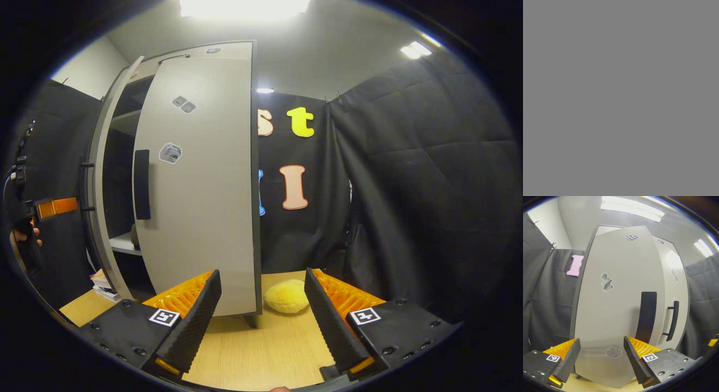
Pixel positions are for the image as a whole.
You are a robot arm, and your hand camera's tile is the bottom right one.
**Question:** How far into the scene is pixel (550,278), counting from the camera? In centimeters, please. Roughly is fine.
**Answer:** It's about 82 cm away.

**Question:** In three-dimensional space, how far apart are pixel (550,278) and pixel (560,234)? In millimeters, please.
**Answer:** 1915 mm

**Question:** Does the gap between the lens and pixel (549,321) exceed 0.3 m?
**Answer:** Yes

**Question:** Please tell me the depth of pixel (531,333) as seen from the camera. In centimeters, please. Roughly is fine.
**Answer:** About 49 cm from the camera.

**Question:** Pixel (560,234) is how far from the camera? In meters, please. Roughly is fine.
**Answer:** 1.42 m.

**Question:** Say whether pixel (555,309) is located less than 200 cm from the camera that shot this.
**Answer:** Yes

